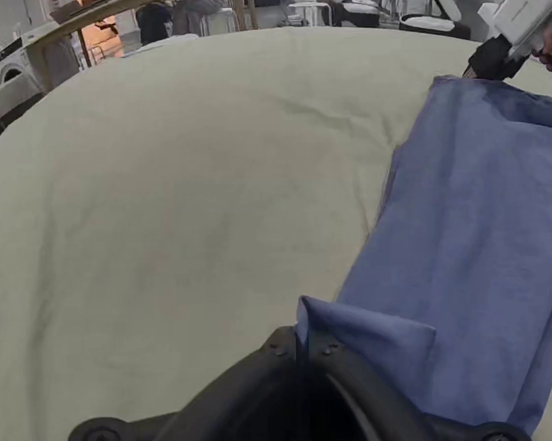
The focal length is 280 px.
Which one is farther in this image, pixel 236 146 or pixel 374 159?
pixel 236 146

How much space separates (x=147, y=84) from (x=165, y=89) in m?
0.081

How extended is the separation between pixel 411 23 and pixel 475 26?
93.0 centimetres

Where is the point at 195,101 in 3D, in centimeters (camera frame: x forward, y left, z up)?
(33.5, 10.7, 15.5)

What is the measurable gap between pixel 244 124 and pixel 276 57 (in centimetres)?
26.7

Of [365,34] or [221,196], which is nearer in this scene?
[221,196]

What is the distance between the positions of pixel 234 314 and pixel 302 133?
17.4cm

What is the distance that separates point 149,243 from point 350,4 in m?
3.616

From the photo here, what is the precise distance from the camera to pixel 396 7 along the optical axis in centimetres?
262.0

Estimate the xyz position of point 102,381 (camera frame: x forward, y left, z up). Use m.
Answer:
(0.114, 0.093, -0.085)

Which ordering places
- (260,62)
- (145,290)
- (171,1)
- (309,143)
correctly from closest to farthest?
(145,290), (309,143), (260,62), (171,1)

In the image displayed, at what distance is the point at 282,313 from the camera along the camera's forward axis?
0.134 m

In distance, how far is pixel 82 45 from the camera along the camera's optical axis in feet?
5.760

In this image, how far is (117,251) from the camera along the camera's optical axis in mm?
174

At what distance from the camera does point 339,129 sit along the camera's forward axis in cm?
24.6

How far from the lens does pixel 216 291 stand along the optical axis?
0.481ft

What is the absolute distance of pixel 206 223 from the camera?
0.598ft

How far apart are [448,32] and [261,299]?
2939mm

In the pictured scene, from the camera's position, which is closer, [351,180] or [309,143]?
[351,180]

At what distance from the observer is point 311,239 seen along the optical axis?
0.537 feet

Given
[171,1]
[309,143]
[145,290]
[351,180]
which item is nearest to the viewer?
[145,290]

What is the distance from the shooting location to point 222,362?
0.120 meters

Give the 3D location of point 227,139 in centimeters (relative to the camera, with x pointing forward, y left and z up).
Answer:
(25.4, 4.6, 7.6)
